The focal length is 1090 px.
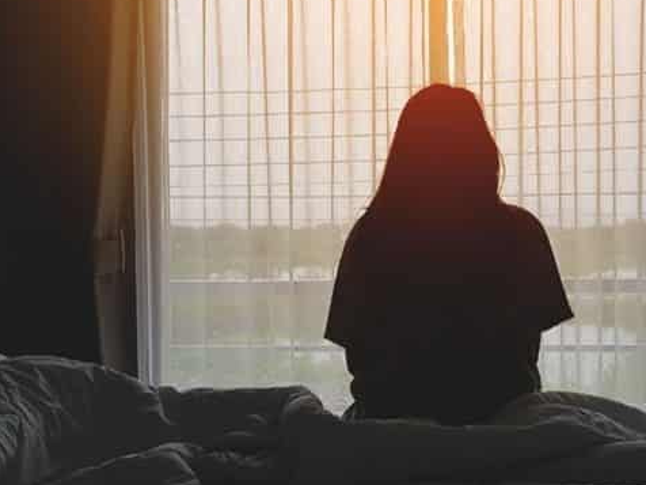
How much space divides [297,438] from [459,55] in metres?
1.89

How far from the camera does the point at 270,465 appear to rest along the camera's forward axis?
1586 millimetres

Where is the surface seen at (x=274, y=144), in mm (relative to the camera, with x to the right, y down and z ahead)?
(-142, -292, 3285)

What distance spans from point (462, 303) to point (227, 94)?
1.55m

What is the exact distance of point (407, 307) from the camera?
2.00 m

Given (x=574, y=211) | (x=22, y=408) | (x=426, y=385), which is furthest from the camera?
(x=574, y=211)

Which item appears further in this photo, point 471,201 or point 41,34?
point 41,34

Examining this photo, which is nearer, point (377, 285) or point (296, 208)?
point (377, 285)

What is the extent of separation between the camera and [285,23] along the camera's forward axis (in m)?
3.27

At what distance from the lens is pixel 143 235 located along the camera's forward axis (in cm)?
338

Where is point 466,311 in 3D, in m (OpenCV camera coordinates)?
(0.26, 0.13, 1.97)

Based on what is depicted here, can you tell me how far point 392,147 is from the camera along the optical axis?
7.06 ft

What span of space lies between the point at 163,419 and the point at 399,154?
2.31 feet

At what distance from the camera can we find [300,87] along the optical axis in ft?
10.7

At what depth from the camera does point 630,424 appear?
1.81 m

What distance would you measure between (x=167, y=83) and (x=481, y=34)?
97 centimetres

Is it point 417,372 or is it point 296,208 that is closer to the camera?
point 417,372

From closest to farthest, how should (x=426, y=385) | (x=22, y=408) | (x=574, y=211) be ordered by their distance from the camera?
(x=22, y=408) → (x=426, y=385) → (x=574, y=211)

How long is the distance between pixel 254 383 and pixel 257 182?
0.60 meters

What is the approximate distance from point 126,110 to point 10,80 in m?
0.36

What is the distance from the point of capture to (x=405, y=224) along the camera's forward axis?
2043 millimetres

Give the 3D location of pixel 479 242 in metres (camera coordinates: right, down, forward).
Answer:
(0.29, 0.00, 2.03)

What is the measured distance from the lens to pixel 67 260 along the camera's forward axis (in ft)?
10.9
